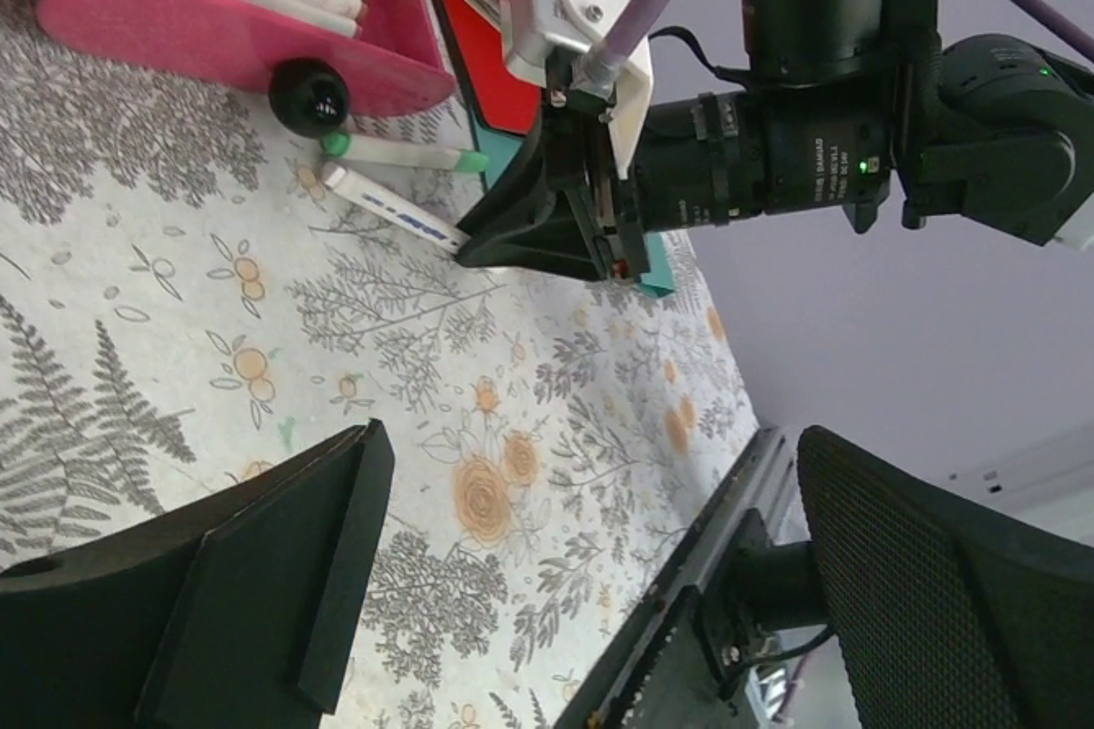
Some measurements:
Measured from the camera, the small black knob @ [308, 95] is 10.6 inches away.
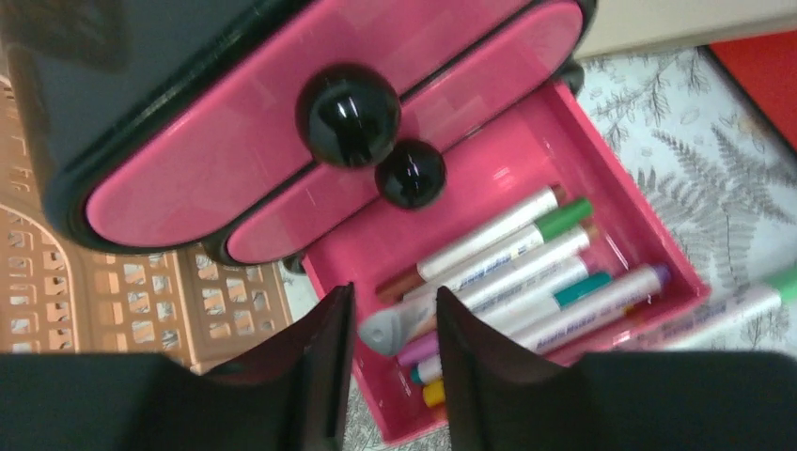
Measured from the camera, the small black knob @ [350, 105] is 4.3 inches away.
